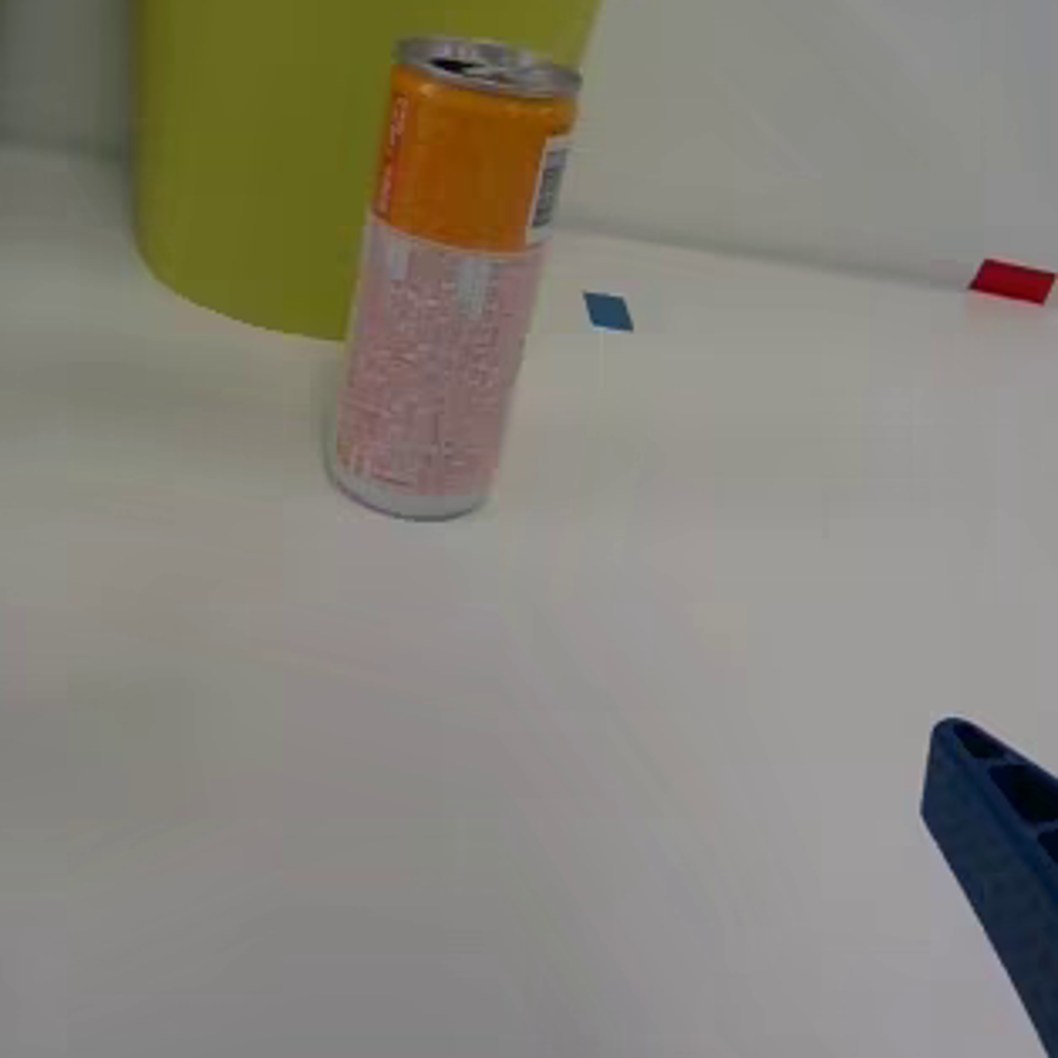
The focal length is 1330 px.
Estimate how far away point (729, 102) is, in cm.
64.3
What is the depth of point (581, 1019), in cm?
24.9
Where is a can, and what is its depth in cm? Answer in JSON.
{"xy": [470, 166], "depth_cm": 34.4}
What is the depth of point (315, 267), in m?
0.48
